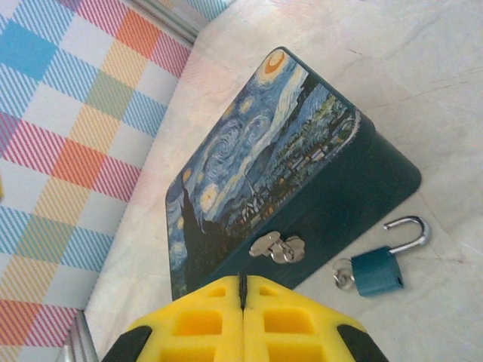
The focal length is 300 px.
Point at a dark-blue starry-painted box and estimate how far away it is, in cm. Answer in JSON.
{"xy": [292, 162], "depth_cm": 16.3}
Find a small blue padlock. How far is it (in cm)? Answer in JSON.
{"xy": [374, 271], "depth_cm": 17.0}
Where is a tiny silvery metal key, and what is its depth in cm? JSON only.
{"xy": [285, 252], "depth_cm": 17.9}
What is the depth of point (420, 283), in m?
0.16
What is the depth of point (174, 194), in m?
0.28
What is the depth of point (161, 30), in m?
0.75
